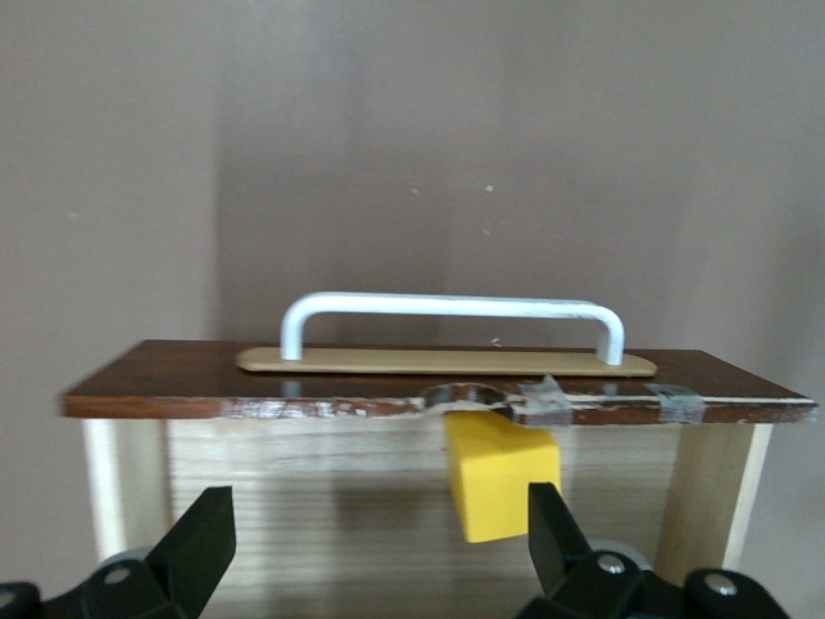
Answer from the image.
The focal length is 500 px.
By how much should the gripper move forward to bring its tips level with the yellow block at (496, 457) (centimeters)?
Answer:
5.8 cm
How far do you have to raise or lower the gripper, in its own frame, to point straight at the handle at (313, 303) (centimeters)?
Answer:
Up: 5.6 cm
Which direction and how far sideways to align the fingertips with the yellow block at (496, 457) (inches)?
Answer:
Right: 1.9 in
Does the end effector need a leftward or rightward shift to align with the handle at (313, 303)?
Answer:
Left
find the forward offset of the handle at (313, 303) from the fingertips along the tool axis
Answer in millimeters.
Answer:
65 mm
